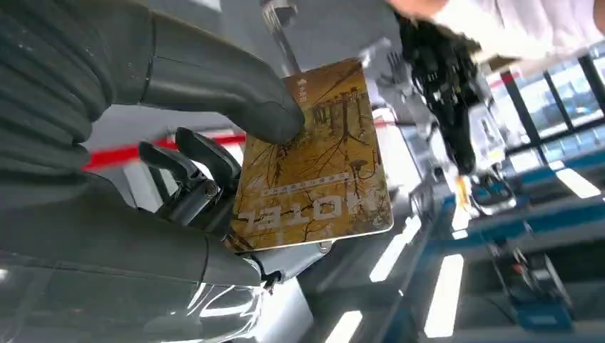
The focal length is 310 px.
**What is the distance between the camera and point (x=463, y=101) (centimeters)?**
It's about 168.6 centimeters away.

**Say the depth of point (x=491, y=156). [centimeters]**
I'd estimate 158.9 centimeters.

